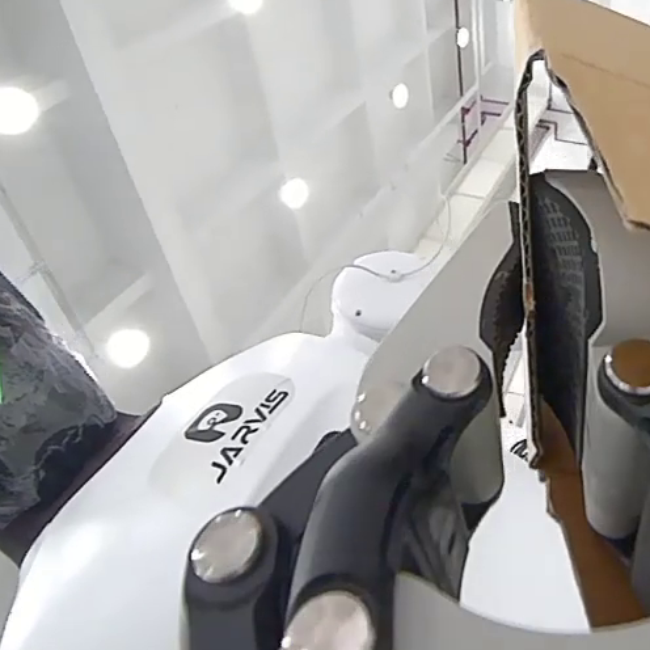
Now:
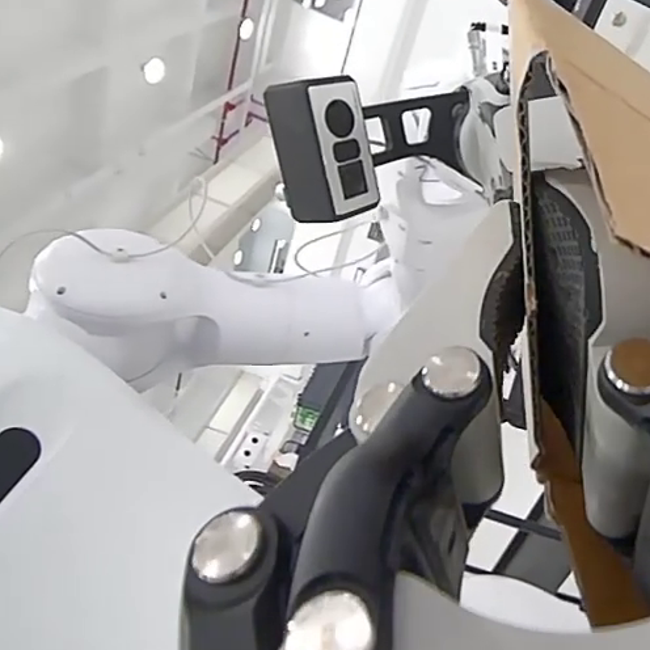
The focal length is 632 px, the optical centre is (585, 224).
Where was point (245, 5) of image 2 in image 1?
[457, 16]
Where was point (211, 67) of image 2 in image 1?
[443, 79]
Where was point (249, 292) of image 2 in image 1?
hidden
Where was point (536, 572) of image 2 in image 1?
out of view
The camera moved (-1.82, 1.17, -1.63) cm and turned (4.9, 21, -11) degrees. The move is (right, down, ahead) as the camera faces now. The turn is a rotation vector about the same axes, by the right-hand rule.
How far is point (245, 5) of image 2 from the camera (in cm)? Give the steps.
In image 1: (457, 16)
Lens distortion: small
Corrected for the turn = (457, 16) rotated by (-4.9, -21, 11) degrees = (238, 3)
Shift in x = 238 - 245 = -7 px, too small to triangulate
Depth by eye ~ 614.7 cm
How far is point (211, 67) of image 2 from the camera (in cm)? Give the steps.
In image 1: (443, 79)
Lens distortion: small
Corrected for the turn = (443, 79) rotated by (-4.9, -21, 11) degrees = (204, 65)
Shift in x = 204 - 211 = -7 px, too small to triangulate
Depth by eye ~ 606.5 cm
